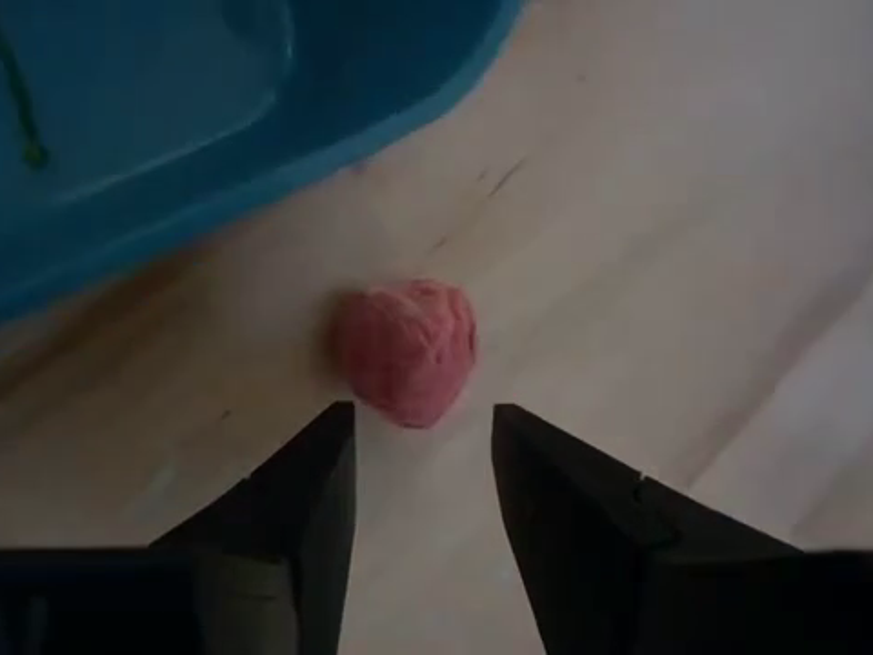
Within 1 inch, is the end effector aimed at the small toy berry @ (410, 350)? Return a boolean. true
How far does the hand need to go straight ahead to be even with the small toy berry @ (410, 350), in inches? The approach depth from the fingertips to the small toy berry @ (410, 350) is about 0.3 inches.
